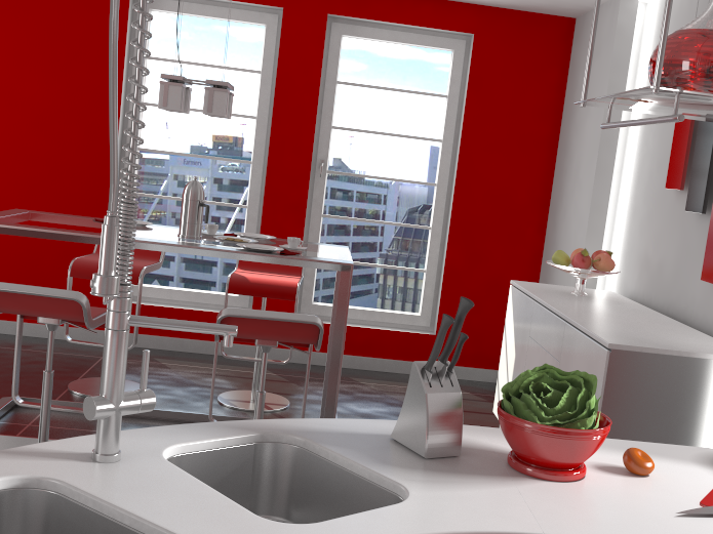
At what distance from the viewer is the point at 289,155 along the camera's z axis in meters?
6.24

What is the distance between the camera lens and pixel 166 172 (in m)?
6.35

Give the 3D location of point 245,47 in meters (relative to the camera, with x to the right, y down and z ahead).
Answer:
(-0.75, -1.50, 6.27)

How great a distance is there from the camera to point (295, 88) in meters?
6.19

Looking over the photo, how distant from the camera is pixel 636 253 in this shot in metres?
5.12

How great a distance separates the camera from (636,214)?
5.19 m

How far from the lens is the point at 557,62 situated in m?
6.24

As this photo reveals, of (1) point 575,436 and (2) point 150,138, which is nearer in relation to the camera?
(1) point 575,436

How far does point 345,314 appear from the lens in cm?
404

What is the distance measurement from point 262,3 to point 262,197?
1302 mm

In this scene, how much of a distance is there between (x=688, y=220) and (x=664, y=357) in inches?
49.6

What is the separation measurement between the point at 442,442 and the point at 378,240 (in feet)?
15.4

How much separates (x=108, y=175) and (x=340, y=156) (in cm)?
157

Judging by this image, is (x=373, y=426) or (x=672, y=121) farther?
(x=373, y=426)

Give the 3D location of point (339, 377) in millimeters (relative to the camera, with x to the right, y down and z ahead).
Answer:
(-77, 495, 4067)

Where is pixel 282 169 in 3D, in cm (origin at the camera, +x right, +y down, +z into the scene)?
(-50, -67, 625)

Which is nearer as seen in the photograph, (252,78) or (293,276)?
(293,276)

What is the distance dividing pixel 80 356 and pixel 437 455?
455 cm

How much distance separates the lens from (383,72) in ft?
20.7

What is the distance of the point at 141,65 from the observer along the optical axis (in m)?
1.53

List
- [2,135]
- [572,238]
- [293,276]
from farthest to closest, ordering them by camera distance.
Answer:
[2,135] > [572,238] > [293,276]

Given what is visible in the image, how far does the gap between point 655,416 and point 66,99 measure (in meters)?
4.42

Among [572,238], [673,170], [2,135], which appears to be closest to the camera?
[673,170]
